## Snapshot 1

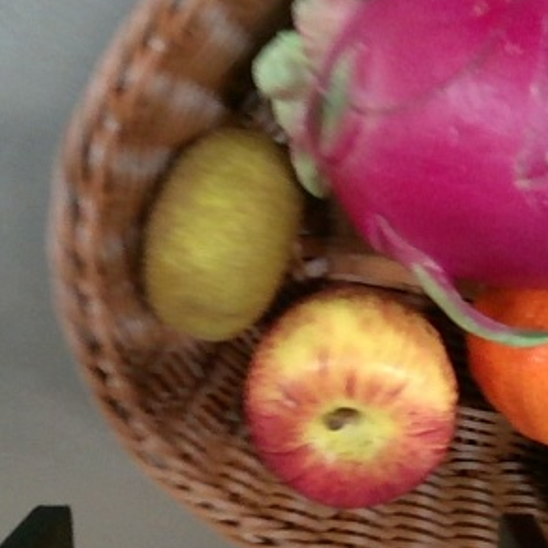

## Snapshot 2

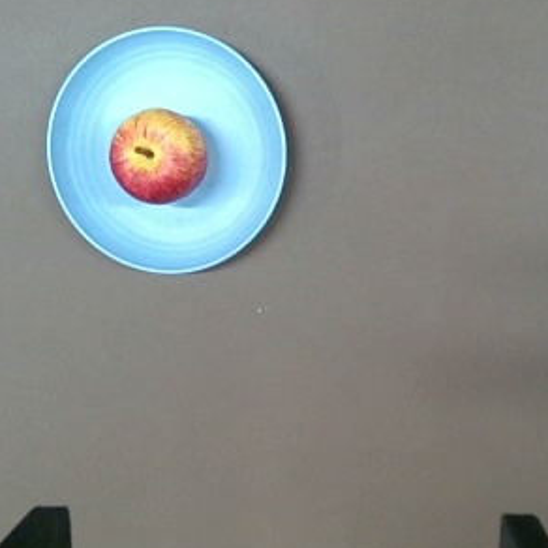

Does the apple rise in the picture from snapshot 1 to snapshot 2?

yes

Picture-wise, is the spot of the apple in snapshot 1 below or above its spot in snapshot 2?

below

